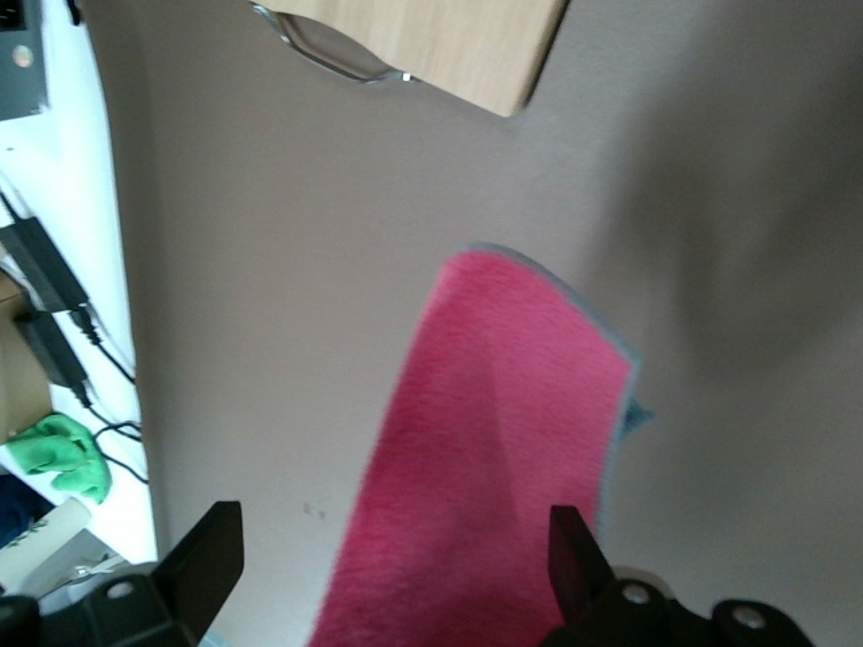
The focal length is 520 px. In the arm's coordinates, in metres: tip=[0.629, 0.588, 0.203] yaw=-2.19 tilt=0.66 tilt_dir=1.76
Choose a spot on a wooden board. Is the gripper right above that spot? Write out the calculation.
Wooden board: at (480, 50)
Spot straight below the gripper: (400, 515)
Gap right in the image ≈ -0.058 m (measured in the arm's xy plane; from this camera angle, the point appears right of the landing spot)
Gap up in the image ≈ 0.114 m
Image right, in the arm's axes = (cos(yaw), sin(yaw)) = (cos(-2.19), sin(-2.19)) = (-0.580, -0.814)
Image up, in the arm's axes = (-sin(yaw), cos(yaw)) = (0.814, -0.580)
Move = gap right × image right + gap up × image up = -0.058 × (-0.580, -0.814) + 0.114 × (0.814, -0.580) = (0.126, -0.019) m
Target = tip + move = (0.629, 0.588) + (0.126, -0.019) = (0.755, 0.569) m
Distance to move = √(0.126² + (-0.019)²) = 0.127 m
Lined up (within 0.02 m)? 0.127 ≥ 0.02, so no
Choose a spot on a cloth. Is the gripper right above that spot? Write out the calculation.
Cloth: at (504, 423)
Spot straight below the gripper: (400, 515)
Gap right in the image ≈ 0.019 m
Gap up in the image ≈ 0.013 m
Image right, in the arm's axes = (cos(yaw), sin(yaw)) = (cos(-2.19), sin(-2.19)) = (-0.580, -0.814)
Image up, in the arm's axes = (-sin(yaw), cos(yaw)) = (0.814, -0.580)
Move = gap right × image right + gap up × image up = 0.019 × (-0.580, -0.814) + 0.013 × (0.814, -0.580) = (0.000, -0.023) m
Target = tip + move = (0.629, 0.588) + (0.000, -0.023) = (0.629, 0.565) m
Distance to move = √(0.000² + (-0.023)²) = 0.023 m
Lined up (within 0.02 m)? 0.023 ≥ 0.02, so no
